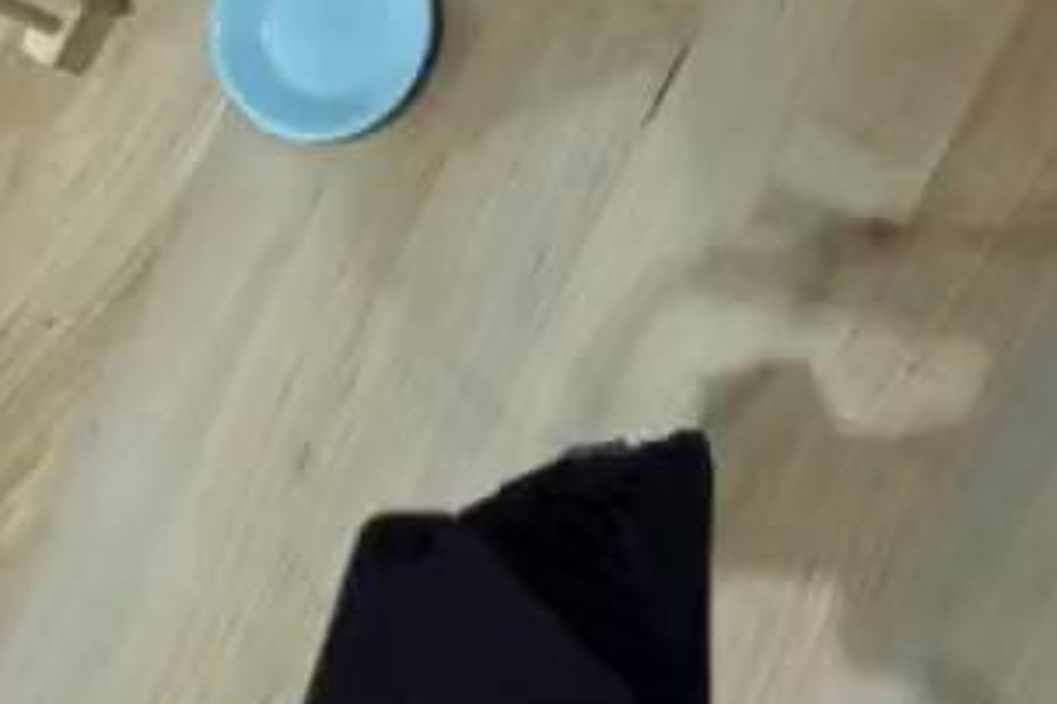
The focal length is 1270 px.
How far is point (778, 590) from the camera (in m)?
0.41
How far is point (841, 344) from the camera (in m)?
0.40
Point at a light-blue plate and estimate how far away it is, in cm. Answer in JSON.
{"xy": [323, 5], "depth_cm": 43.1}
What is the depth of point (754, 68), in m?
0.41
